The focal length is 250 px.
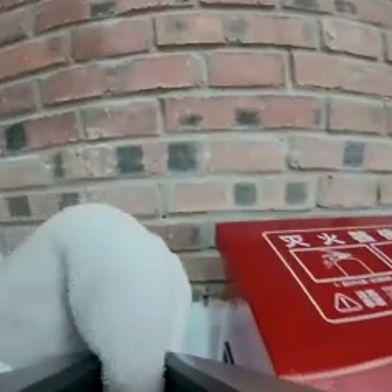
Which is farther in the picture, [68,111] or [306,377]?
[68,111]

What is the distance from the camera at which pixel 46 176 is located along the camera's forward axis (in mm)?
350

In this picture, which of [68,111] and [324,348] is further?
[68,111]

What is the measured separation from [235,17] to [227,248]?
1.056 feet

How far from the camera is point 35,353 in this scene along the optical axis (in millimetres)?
75

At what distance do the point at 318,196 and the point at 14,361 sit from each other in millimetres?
434

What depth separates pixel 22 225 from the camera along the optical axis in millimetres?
360

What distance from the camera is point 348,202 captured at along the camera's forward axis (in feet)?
1.351

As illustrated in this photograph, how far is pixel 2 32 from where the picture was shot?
0.293 metres

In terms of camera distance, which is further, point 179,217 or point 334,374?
point 179,217

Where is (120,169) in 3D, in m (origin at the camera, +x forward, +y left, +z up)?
(0.361, 0.111, 0.041)

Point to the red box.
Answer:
[384,305]

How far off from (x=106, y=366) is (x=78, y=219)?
60mm

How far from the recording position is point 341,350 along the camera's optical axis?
11.6 centimetres

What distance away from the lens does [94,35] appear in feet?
1.039

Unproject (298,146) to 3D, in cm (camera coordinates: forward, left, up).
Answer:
(38.3, -15.6, 7.6)

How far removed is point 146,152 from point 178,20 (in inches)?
7.68

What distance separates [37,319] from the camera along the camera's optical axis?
7.8 centimetres
